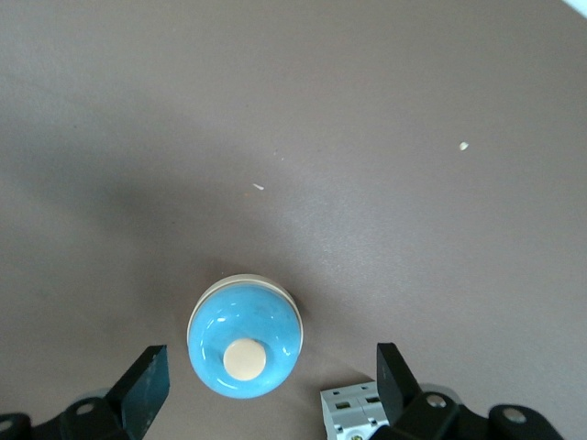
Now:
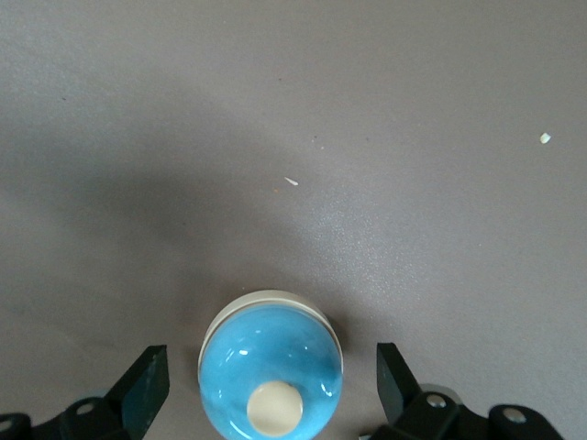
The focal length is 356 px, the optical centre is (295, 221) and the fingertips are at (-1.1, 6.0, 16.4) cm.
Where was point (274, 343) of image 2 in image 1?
[244, 311]
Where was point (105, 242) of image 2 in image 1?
[110, 239]
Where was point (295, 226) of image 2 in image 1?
[263, 223]
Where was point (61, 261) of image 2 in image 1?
[76, 255]
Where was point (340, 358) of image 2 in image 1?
[300, 326]
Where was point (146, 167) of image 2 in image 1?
[141, 178]
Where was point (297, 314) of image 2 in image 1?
[263, 291]
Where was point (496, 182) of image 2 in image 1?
[426, 183]
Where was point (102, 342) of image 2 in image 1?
[111, 319]
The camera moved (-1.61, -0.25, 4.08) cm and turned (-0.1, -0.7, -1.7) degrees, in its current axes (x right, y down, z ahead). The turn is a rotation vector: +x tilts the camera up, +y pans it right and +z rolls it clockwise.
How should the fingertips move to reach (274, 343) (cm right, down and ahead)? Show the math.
Same point in image 1: (244, 311)
Lens distortion: small
Without the rotation = (244, 311) rotated by (0.1, 0.7, 1.7) degrees = (246, 309)
Shift in y = 309 − 343 = -34 px
Pixels from centre = 309 − 221 = 88 px
Depth = (focal length × move down − pixels from centre × move ahead) ÷ shift = (356 × (-0.25) − 88 × 4.08) ÷ (-34) = (-89 − 359.04) ÷ (-34) = -448.04 ÷ (-34) = 13.2 cm
Right of the camera = (x − centre x) × depth ÷ focal length = (274 − 295) × 13.2 ÷ 356 = -0.8 cm
Down from the camera = (y − centre y) × depth ÷ focal length = (343 − 221) × 13.2 ÷ 356 = 4.5 cm
Offset = (right, down, depth) − fingertips = (-0.8, 4.5, 13.2) − (-1.1, 6.0, 16.4) = (0.3, -1.5, -3.2) cm
Would the fingertips close on that exact spot? maybe
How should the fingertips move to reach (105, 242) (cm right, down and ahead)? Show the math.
Same point in image 1: (110, 239)
Lens distortion: small
Without the rotation = (110, 239) rotated by (0.1, 0.7, 1.7) degrees = (115, 233)
Shift in x = 115 − 105 = 10 px
Pixels from centre = 115 − 295 = -180 px
Depth = (focal length × move right − pixels from centre × move ahead) ÷ shift = (356 × (-1.61) − (-180) × 4.08) ÷ 10 = (-573.16 − (-734.4)) ÷ 10 = 161.24 ÷ 10 = 16.1 cm
Right of the camera = (x − centre x) × depth ÷ focal length = (105 − 295) × 16.1 ÷ 356 = -8.6 cm
Down from the camera = (y − centre y) × depth ÷ focal length = (242 − 221) × 16.1 ÷ 356 = 0.9 cm
Offset = (right, down, depth) − fingertips = (-8.6, 0.9, 16.1) − (-1.1, 6.0, 16.4) = (-7.5, -5.1, -0.3) cm
Would the fingertips close on that exact spot? no
